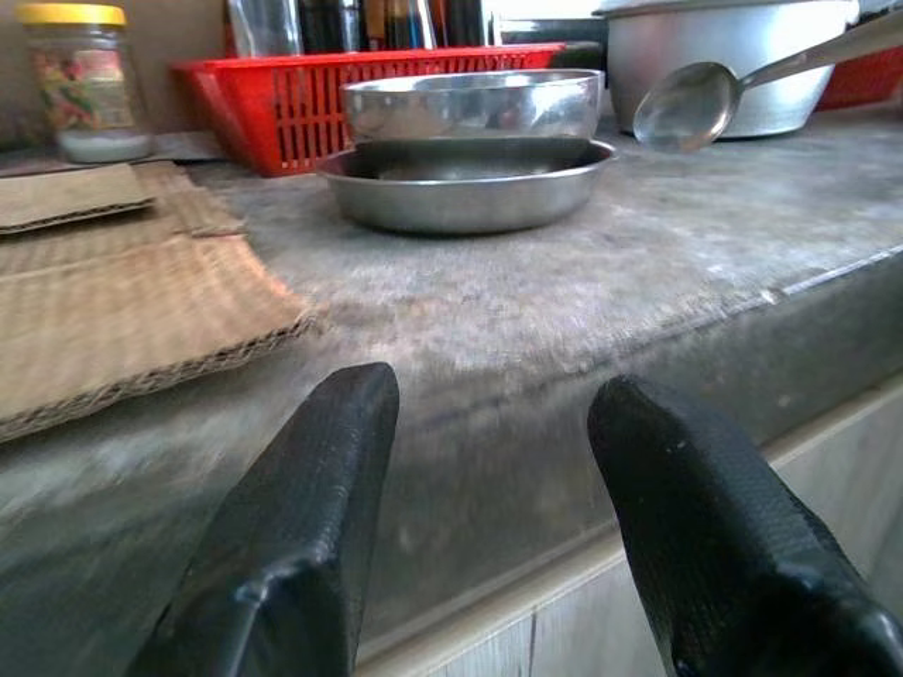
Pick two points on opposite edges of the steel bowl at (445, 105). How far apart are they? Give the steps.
Actual size ≈ 13.2 cm
Endpoints: (344, 107), (598, 103)
Size in pixels = √((598 − 344)² + (107 − 103)²) = 254 px
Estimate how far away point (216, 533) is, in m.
0.061
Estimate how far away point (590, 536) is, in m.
0.208
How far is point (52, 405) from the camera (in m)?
0.131
